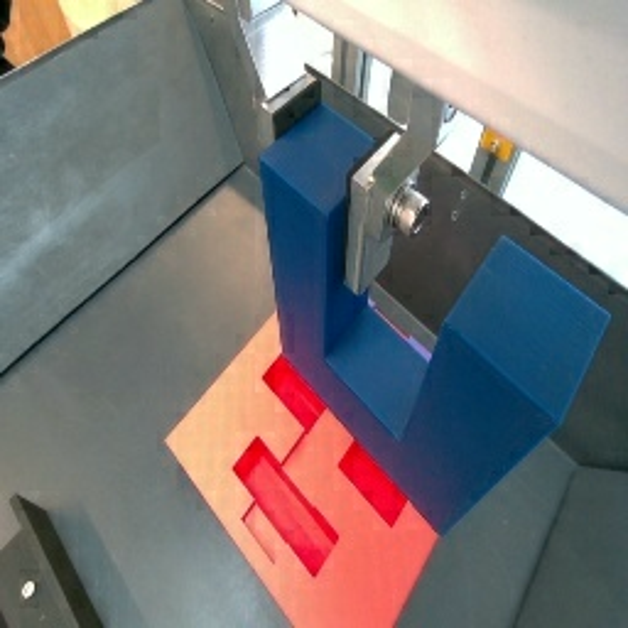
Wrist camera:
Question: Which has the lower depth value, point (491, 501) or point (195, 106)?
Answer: Point (491, 501) is closer.

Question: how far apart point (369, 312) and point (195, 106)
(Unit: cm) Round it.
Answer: About 49 cm.

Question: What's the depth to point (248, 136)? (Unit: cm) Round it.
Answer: Around 57 cm.

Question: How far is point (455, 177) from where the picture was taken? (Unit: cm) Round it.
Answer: Point (455, 177) sits about 38 cm away.

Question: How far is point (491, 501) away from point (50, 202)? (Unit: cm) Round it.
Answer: That's roughly 58 cm.

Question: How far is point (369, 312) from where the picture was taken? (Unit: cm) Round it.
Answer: Roughly 18 cm from the viewpoint.

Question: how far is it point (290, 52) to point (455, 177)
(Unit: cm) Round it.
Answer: They're about 30 cm apart.

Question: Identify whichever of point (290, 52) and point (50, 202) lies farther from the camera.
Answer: Point (50, 202) is farther.

